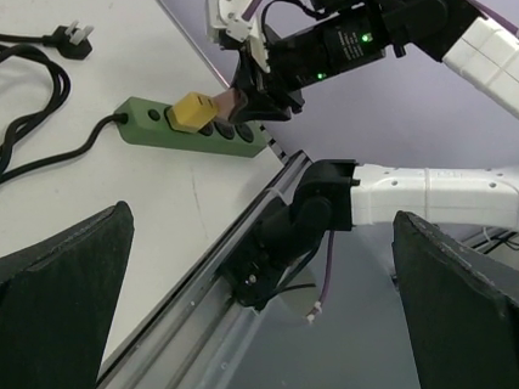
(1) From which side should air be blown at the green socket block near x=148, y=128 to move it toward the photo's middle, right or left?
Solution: left
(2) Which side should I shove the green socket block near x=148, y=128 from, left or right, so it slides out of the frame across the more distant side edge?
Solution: left
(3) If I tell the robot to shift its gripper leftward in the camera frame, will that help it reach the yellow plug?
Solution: yes
